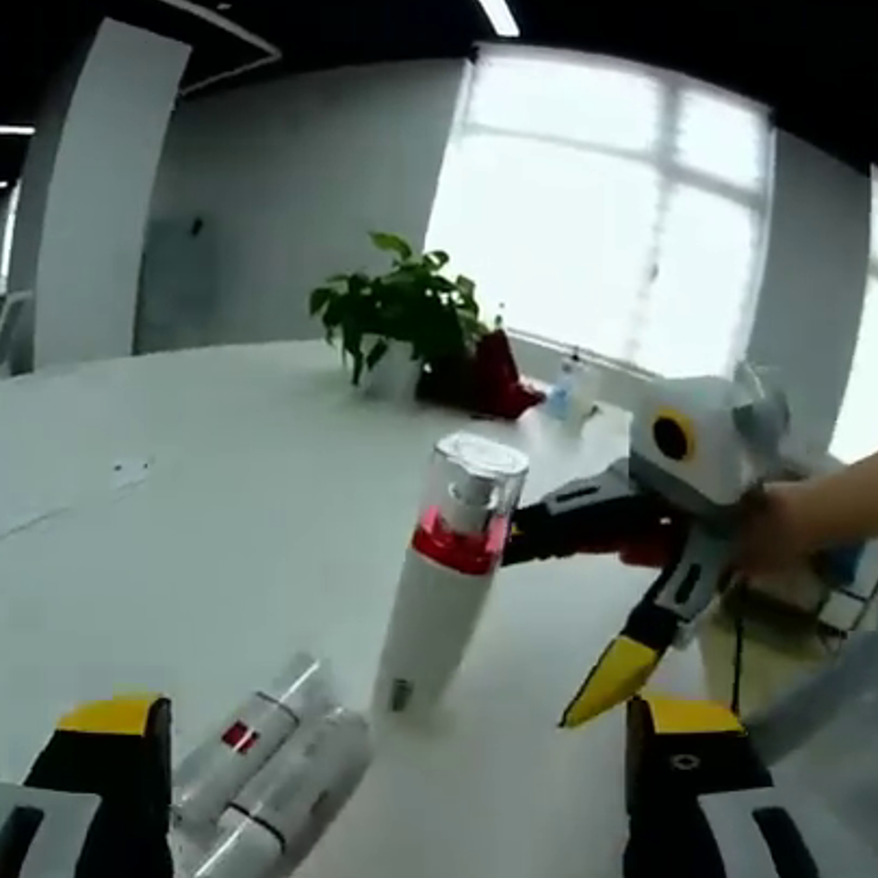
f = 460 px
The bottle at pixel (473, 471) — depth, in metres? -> The depth is 0.183 m.
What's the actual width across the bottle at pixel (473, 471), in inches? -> 1.6 in or so.
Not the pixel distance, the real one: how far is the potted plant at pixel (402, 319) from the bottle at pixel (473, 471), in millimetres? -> approx 752 mm
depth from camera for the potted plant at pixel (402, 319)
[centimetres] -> Roughly 85.9 cm from the viewpoint.
